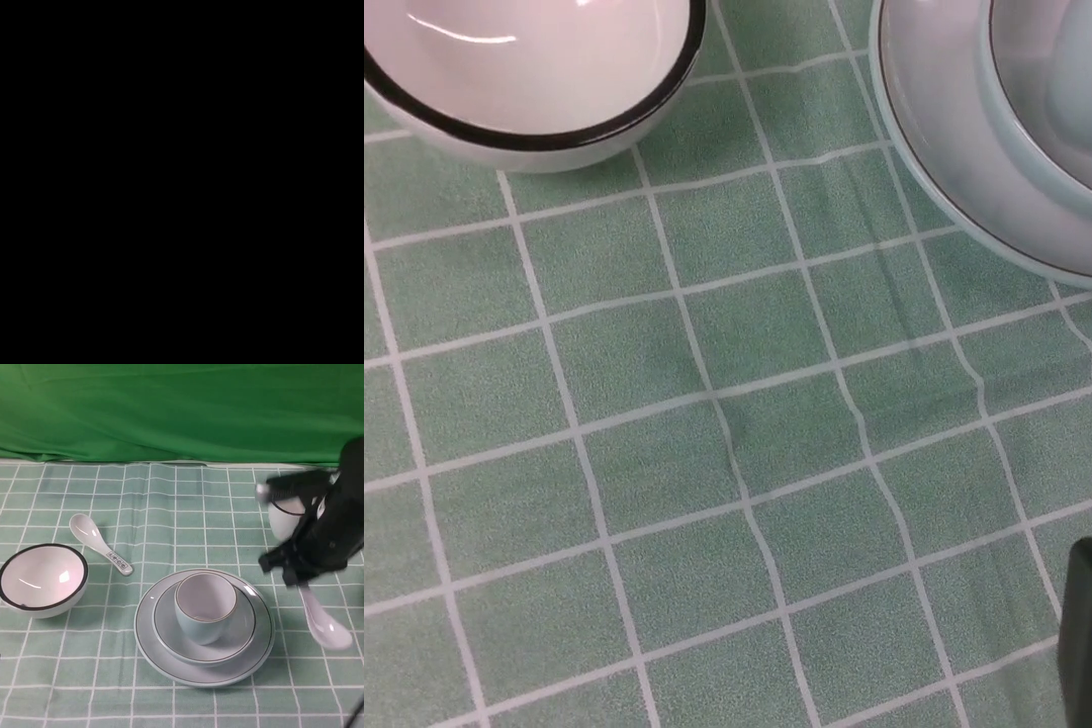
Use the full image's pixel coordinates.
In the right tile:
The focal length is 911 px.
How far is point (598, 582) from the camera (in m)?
0.289
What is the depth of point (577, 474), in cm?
29.7
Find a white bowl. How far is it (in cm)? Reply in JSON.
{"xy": [511, 70], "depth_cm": 30.1}
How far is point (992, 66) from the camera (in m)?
0.313
